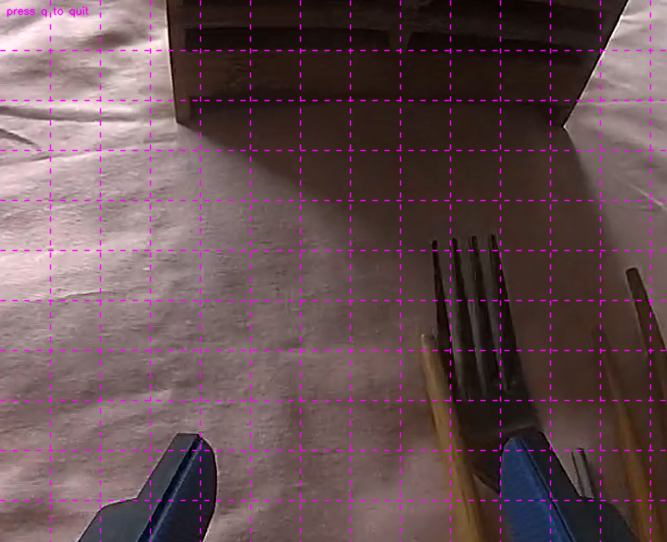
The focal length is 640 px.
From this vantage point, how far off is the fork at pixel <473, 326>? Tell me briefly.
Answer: Roughly 15.6 centimeters.
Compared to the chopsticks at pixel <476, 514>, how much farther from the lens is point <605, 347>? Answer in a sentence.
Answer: The gap is 3.2 centimeters.
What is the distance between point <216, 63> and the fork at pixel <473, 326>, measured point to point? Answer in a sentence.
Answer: I'd say 10.5 centimeters.
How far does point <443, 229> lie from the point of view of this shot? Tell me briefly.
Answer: Roughly 17.8 centimeters from the viewpoint.
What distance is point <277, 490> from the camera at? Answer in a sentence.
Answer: The camera is 13.1 centimeters from point <277, 490>.
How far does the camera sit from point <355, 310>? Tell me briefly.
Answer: Roughly 15.9 centimeters from the viewpoint.
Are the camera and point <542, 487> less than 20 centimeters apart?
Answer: yes
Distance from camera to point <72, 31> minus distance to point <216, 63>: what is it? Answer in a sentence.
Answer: Point <72, 31> is 2.9 centimeters farther back.
